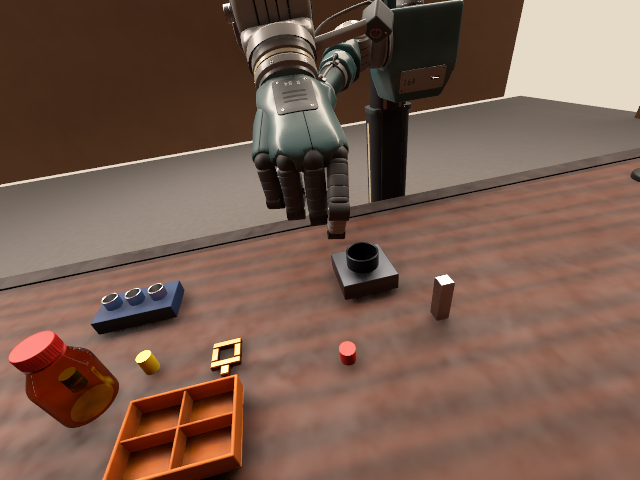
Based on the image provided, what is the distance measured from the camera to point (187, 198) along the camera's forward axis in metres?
2.962

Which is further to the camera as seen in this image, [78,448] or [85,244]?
[85,244]

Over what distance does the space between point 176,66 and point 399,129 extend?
4.242 m

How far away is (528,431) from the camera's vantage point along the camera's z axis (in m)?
0.299

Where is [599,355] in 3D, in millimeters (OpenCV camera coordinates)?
(346, 143, 355)

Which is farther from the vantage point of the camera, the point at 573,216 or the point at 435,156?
the point at 435,156

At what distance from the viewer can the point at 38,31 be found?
11.604 ft

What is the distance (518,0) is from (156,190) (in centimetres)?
589.1

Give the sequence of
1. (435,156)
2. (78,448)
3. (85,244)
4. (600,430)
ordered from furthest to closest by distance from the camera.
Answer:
1. (435,156)
2. (85,244)
3. (78,448)
4. (600,430)

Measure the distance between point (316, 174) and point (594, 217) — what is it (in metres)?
0.675

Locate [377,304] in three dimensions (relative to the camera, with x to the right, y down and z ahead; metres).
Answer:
(0.094, 0.105, 0.467)

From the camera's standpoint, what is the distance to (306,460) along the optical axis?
0.302 m

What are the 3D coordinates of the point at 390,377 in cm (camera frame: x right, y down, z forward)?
(8.9, 17.5, 36.4)

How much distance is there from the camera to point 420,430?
312mm

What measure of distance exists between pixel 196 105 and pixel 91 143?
1.660 meters

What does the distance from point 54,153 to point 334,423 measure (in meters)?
5.756

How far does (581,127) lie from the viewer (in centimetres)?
329.2

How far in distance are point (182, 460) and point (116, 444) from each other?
7.2 centimetres

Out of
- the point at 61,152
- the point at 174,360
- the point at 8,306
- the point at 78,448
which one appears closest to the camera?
the point at 78,448

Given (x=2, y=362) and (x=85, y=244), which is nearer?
(x=2, y=362)

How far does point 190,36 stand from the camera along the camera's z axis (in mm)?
3845

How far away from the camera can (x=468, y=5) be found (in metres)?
4.285

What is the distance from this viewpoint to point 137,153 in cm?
446.2
